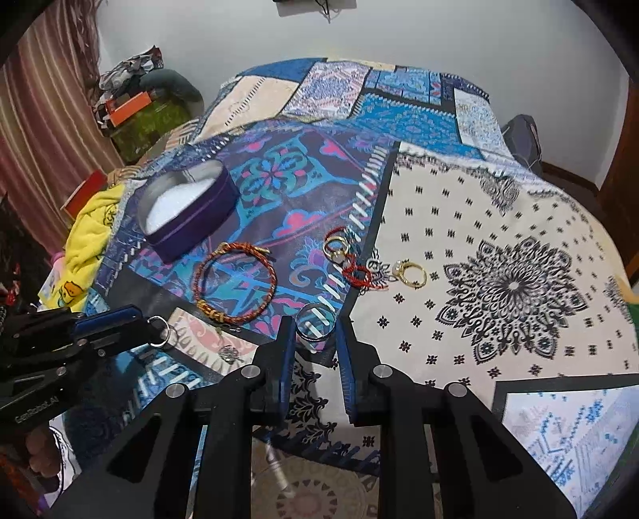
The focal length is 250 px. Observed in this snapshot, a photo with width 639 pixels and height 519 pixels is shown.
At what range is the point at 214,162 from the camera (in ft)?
0.68

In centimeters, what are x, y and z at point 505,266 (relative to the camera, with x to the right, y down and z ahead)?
(13.3, 0.2, 13.0)

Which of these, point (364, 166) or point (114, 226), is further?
point (114, 226)

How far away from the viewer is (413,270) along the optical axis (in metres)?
0.16

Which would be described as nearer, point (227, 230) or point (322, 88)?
point (227, 230)

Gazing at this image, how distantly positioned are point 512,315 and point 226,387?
0.15 meters

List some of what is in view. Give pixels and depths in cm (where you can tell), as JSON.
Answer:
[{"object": "yellow blanket", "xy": [85, 244]}, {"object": "clear round band", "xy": [315, 324]}, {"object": "small silver charm", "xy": [229, 354], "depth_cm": 13.5}, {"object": "red-and-gold braided bracelet", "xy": [235, 285]}, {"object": "gold ring", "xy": [411, 273]}]

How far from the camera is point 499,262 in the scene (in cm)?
13.7

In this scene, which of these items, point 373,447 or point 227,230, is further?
point 227,230

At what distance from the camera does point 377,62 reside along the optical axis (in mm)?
530

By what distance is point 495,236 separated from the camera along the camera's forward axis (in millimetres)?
156

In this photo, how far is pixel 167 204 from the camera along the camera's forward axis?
7.83 inches

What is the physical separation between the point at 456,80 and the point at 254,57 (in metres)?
1.18

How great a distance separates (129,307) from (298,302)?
0.12 meters

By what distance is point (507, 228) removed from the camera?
154 mm

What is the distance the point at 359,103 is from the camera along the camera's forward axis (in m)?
0.45

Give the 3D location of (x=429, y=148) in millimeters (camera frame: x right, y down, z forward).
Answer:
(177, -172, 308)

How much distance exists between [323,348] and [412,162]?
177 mm
